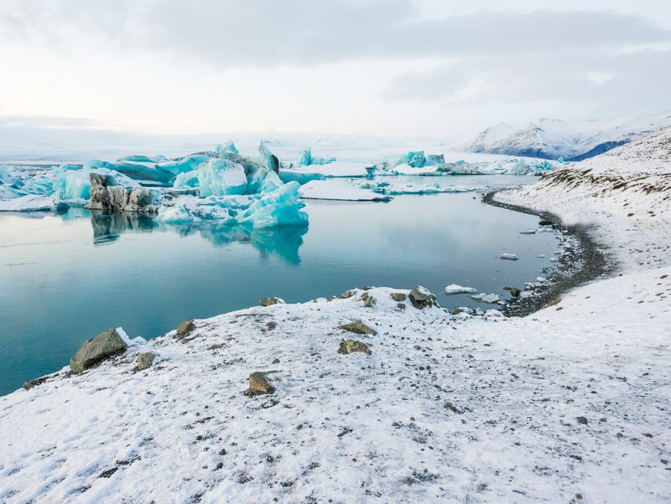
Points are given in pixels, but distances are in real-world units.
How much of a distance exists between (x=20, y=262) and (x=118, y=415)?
19.2 metres

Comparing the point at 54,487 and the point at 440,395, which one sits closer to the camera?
the point at 54,487

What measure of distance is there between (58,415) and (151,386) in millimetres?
1373

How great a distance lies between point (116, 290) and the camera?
51.6ft

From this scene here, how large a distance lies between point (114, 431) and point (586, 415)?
5.95 metres

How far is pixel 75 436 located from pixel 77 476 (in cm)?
103

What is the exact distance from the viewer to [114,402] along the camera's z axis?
5770 millimetres

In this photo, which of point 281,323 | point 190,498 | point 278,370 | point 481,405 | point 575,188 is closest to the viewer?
point 190,498

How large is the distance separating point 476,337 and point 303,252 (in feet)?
48.8

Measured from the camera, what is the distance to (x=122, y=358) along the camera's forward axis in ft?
25.2

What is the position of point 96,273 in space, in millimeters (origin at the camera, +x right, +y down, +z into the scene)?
(-11337, 1022, 17998)

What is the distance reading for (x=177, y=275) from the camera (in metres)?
18.1

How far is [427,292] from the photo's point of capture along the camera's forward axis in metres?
11.2

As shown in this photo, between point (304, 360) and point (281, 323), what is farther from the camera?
point (281, 323)

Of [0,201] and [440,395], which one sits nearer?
[440,395]

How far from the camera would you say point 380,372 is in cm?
645

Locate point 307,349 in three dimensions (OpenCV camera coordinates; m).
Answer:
(-0.54, 1.82, 7.31)

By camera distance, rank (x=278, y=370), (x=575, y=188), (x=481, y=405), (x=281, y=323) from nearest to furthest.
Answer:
(x=481, y=405) < (x=278, y=370) < (x=281, y=323) < (x=575, y=188)

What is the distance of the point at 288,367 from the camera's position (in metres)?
6.51

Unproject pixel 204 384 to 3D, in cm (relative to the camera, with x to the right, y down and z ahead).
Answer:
(-208, 210, 612)

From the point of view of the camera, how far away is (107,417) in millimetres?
5412

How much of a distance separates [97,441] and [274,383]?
2414mm

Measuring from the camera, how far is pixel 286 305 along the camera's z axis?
10.5 metres
